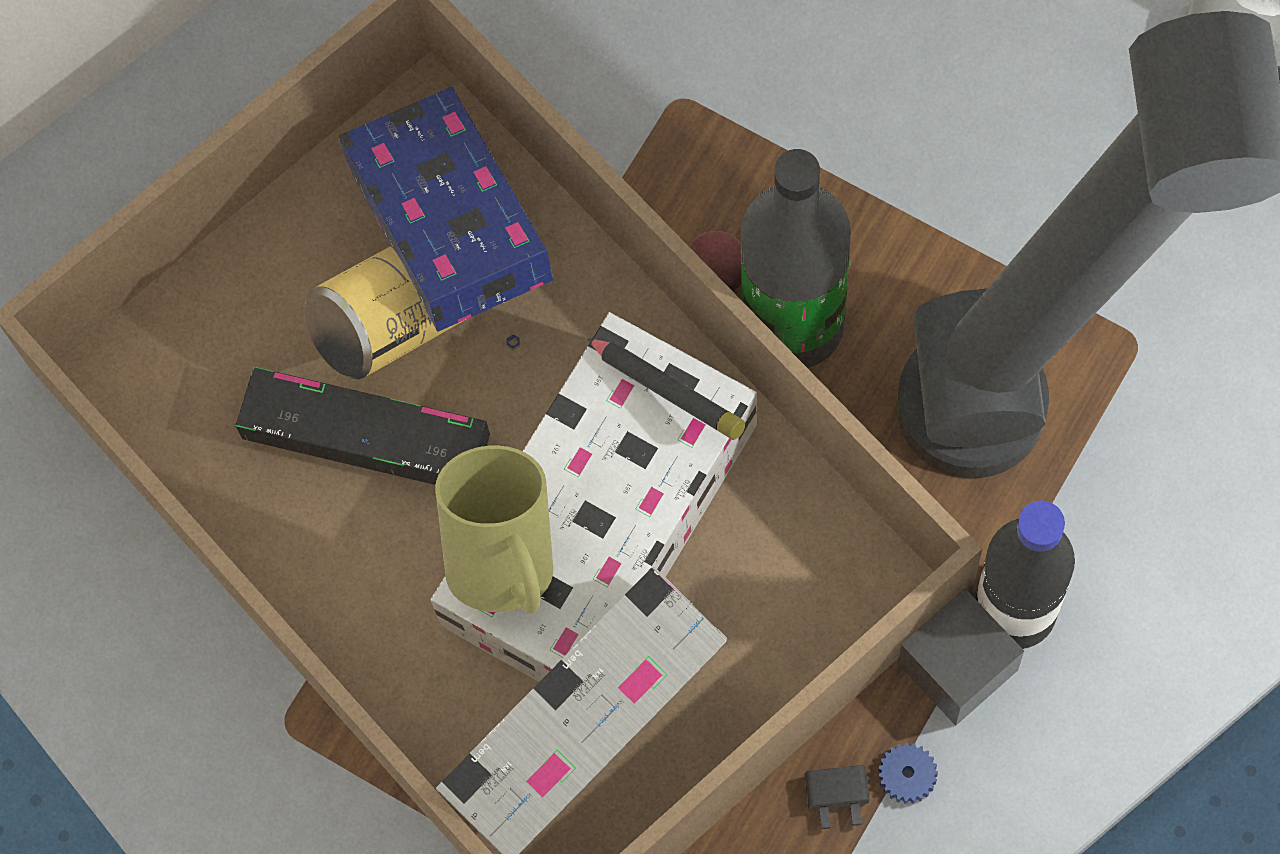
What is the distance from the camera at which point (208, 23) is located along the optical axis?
247.3cm

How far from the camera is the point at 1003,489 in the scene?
7.665ft

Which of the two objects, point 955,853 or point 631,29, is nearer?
point 955,853

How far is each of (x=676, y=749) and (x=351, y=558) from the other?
277 mm

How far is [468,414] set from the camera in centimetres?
236.6

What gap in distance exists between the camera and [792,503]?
233.6cm

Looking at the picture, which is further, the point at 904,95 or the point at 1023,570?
the point at 904,95

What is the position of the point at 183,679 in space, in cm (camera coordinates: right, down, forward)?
(-33.1, 18.3, 231.8)

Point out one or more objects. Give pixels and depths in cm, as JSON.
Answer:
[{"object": "box", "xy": [582, 713], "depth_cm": 215.4}, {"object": "can", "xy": [368, 316], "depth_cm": 228.2}]

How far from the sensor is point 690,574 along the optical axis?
91.46 inches

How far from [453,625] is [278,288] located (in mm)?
305

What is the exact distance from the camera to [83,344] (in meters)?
2.394

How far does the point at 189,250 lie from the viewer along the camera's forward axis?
7.916 ft

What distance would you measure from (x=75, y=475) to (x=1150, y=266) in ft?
2.672

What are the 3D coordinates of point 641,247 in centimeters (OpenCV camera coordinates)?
(0.1, -13.2, 234.5)

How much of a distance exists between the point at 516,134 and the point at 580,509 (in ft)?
1.070

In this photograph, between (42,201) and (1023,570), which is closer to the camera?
(1023,570)

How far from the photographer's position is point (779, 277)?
219.0 cm
